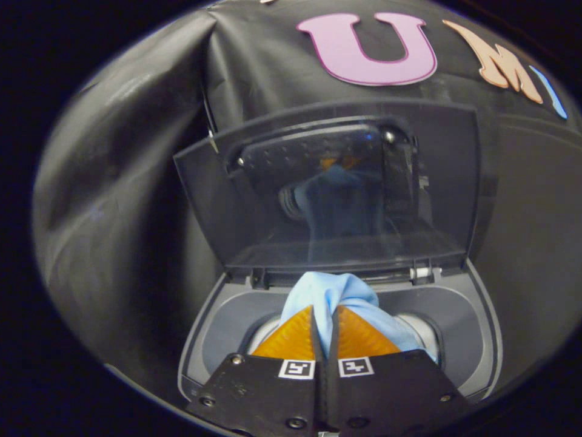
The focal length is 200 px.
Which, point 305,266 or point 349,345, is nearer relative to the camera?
point 349,345

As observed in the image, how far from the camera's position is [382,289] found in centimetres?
20.6

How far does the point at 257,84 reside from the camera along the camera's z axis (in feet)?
1.191

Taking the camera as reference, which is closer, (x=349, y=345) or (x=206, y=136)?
(x=349, y=345)

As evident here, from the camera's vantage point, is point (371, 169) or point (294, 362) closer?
point (294, 362)

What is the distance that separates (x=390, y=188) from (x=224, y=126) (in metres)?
0.384

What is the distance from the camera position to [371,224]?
197mm

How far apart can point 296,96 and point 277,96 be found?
46 mm

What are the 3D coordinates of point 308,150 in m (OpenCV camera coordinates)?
(0.013, -0.070, 0.167)

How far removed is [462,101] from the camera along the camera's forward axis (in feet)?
0.763

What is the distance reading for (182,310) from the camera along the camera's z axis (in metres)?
0.332

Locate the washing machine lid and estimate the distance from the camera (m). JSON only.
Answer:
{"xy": [444, 182], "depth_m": 0.149}

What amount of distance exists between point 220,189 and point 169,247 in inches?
8.44

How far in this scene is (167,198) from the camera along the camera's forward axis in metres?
0.330

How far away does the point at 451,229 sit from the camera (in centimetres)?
16.6

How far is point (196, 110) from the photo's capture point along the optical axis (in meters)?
0.349

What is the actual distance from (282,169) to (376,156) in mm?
89

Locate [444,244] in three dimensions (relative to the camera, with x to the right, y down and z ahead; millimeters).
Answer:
(173, 33, 176)
